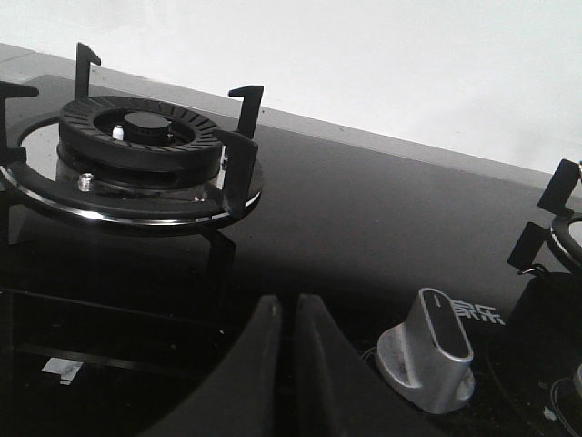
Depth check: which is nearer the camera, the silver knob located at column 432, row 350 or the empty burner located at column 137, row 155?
The silver knob.

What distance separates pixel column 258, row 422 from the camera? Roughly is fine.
Approx. 0.06 m.

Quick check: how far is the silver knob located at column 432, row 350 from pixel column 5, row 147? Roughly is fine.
Approx. 0.26 m.

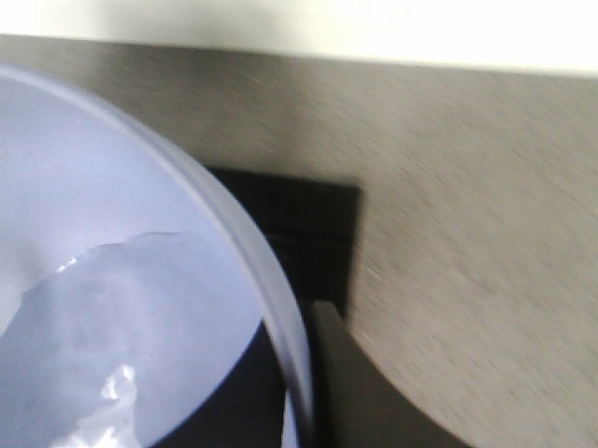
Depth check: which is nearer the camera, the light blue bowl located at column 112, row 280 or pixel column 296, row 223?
The light blue bowl located at column 112, row 280.

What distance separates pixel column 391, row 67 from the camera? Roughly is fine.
Approx. 0.37 m.

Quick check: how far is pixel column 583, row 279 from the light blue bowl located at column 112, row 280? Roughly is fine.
Approx. 0.29 m.

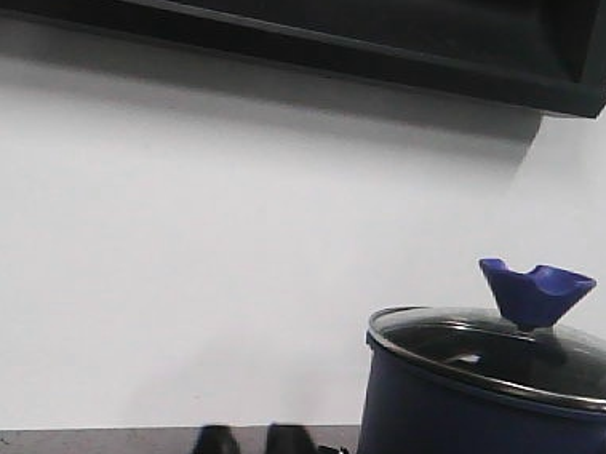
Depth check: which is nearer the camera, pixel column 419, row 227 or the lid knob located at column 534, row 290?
The lid knob located at column 534, row 290.

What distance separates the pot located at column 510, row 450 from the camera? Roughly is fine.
Approx. 0.36 m.

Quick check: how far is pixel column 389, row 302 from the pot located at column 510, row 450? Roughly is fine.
Approx. 0.36 m.

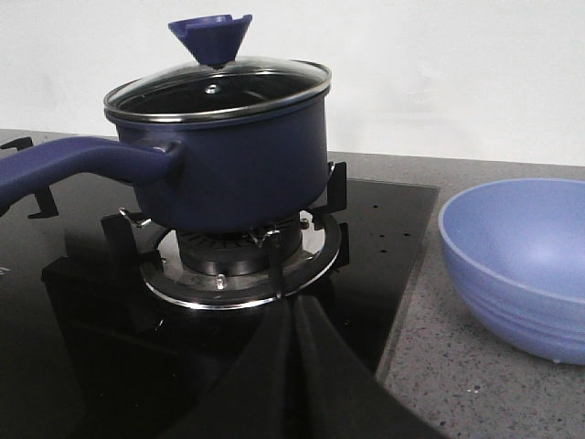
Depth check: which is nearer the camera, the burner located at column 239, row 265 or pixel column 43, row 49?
The burner located at column 239, row 265.

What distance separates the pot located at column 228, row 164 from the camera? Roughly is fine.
Approx. 0.29 m.

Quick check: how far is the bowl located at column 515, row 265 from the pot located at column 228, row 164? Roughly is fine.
Approx. 0.22 m.

